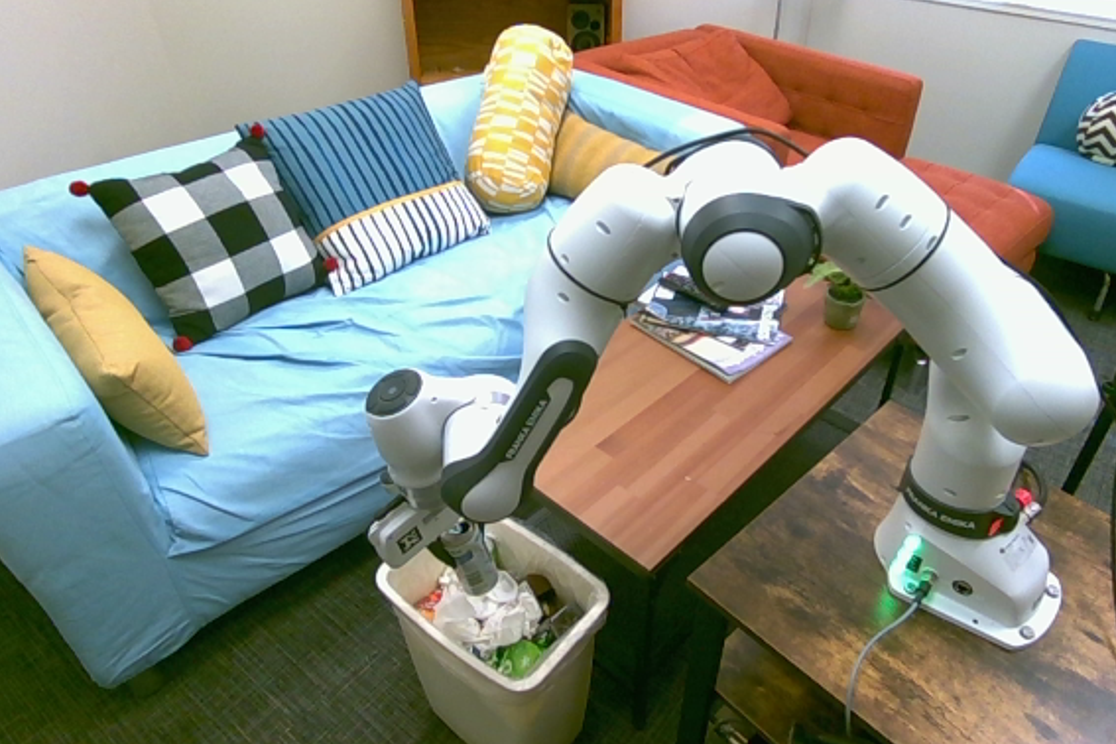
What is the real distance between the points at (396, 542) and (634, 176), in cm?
55.2
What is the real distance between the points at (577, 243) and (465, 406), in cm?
25.5
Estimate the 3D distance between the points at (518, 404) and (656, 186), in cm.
25.9
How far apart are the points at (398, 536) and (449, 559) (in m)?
0.133
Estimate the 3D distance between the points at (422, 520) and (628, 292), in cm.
43.2
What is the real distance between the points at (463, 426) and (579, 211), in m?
0.283
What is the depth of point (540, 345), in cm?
78.5
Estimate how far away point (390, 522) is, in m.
0.963
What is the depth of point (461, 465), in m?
0.837
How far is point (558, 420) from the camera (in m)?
0.814
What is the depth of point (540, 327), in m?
0.787
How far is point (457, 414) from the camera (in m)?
0.891
